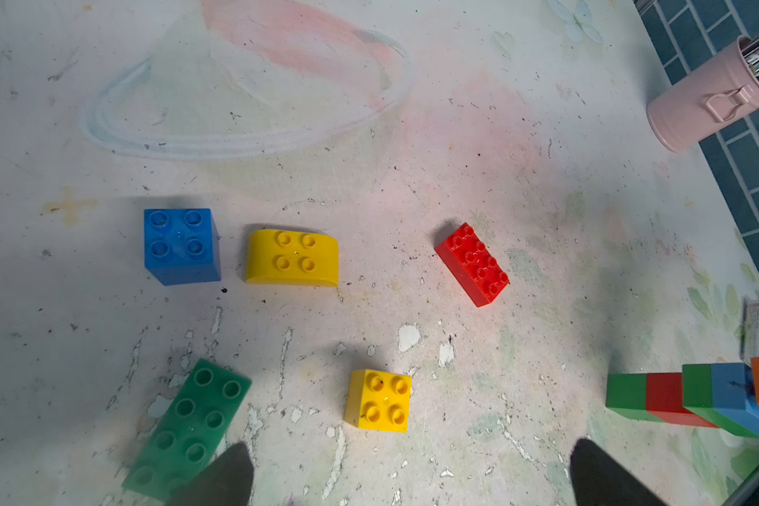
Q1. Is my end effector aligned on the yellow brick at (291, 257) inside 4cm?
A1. Nope

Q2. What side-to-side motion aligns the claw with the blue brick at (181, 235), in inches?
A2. Left 5.1in

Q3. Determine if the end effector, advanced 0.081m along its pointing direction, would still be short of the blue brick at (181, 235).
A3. Yep

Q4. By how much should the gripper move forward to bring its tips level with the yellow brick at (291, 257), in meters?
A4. ~0.138m

